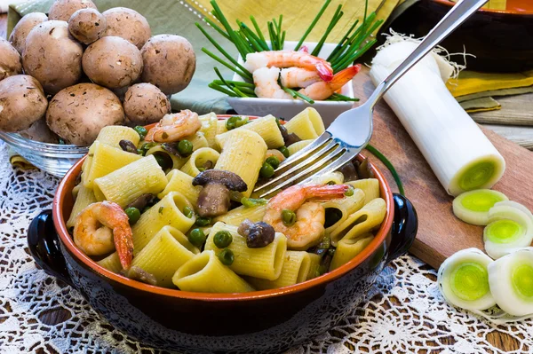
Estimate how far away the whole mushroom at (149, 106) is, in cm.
73.8
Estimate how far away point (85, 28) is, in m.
0.721
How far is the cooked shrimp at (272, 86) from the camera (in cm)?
82.8
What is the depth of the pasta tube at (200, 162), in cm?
66.4
